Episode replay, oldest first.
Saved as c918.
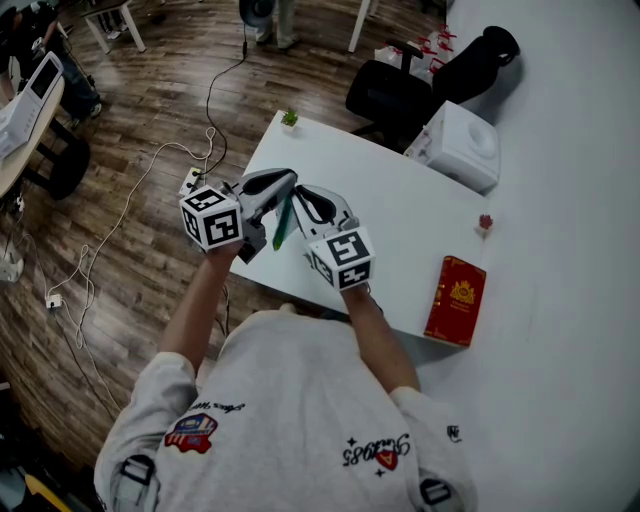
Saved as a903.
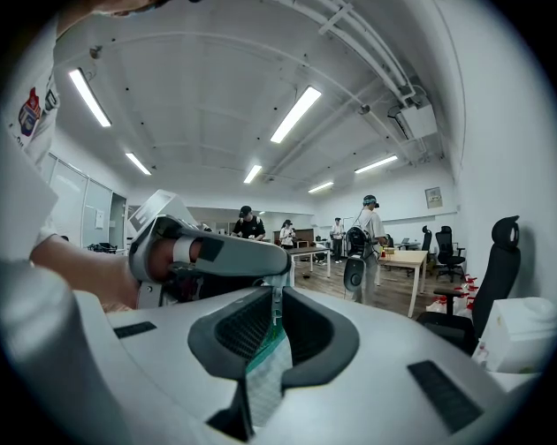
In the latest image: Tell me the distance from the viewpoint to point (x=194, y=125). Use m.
2.54
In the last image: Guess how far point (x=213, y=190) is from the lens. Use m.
4.69
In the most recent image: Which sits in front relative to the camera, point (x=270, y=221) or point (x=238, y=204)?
point (x=238, y=204)
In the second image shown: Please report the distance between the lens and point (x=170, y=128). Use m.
2.41
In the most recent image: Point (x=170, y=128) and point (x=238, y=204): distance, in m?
3.41
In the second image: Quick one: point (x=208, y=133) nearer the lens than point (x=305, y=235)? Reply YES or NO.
YES.
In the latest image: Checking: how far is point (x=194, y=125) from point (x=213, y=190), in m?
2.49
